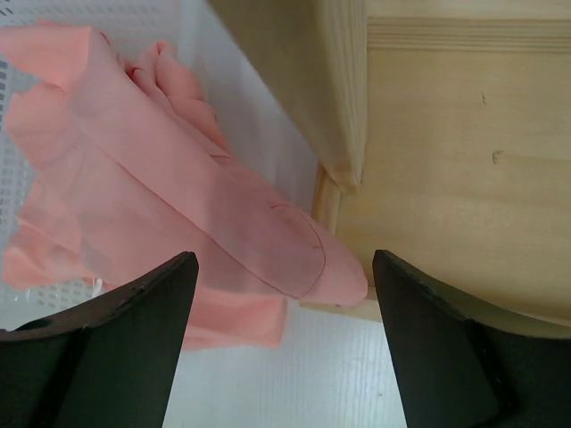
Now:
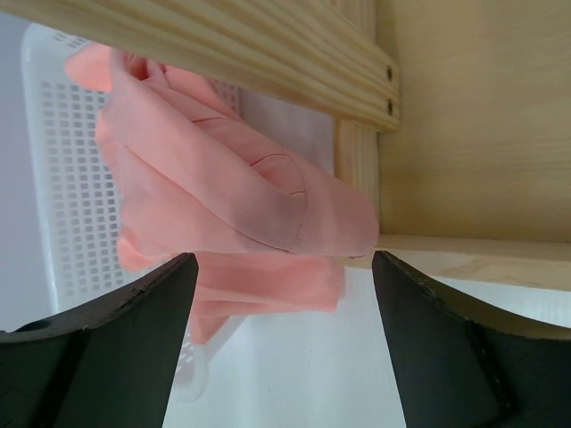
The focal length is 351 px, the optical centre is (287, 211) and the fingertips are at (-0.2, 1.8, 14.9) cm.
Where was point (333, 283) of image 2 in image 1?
[280, 321]
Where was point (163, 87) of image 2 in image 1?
[168, 108]
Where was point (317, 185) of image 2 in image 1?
[327, 242]
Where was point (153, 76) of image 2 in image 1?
[151, 91]
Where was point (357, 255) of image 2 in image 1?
[344, 304]
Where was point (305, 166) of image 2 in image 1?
[311, 221]
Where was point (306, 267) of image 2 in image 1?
[264, 305]
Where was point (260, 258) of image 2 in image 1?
[225, 294]
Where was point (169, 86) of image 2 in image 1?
[172, 108]
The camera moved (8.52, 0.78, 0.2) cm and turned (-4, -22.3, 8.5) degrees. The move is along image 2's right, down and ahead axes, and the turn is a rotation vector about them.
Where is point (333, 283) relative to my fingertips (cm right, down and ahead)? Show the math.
Match in image 1: (280, 321)
Lens distortion: small
With the camera's turn undone = (280, 321) rotated by (4, 22.3, -8.5) degrees = (437, 291)
Parallax in x = 437 − 333 = 104 px
Pixels from centre = 437 − 287 = 150 px
Depth = (focal length × move right − pixels from centre × move ahead) ÷ parallax = (351 × 8.52 − 150 × 0.2) ÷ 104 = (2990.52 − 30) ÷ 104 = 2960.52 ÷ 104 = 28.5 cm
Right of the camera = (x − centre x) × depth ÷ focal length = (333 − 287) × 28.5 ÷ 351 = 3.7 cm
Down from the camera = (y − centre y) × depth ÷ focal length = (283 − 211) × 28.5 ÷ 351 = 5.8 cm
Offset = (right, down, depth) − fingertips = (3.7, 5.8, 28.5) − (-0.2, 1.8, 14.9) = (3.9, 4.0, 13.6) cm
Between the fingers? no
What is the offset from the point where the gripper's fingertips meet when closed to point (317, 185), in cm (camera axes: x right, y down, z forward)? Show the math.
Match in image 1: (327, 242)
Lens distortion: small
With the camera's turn undone = (327, 242) rotated by (4, 22.3, -8.5) degrees = (482, 201)
Parallax in x = 482 − 317 = 165 px
Pixels from centre = 482 − 287 = 195 px
Depth = (focal length × move right − pixels from centre × move ahead) ÷ parallax = (351 × 8.52 − 195 × 0.2) ÷ 165 = (2990.52 − 39) ÷ 165 = 2951.52 ÷ 165 = 17.9 cm
Right of the camera = (x − centre x) × depth ÷ focal length = (317 − 287) × 17.9 ÷ 351 = 1.5 cm
Down from the camera = (y − centre y) × depth ÷ focal length = (185 − 211) × 17.9 ÷ 351 = -1.3 cm
Offset = (right, down, depth) − fingertips = (1.5, -1.3, 17.9) − (-0.2, 1.8, 14.9) = (1.7, -3.1, 3.0) cm
Between the fingers? no
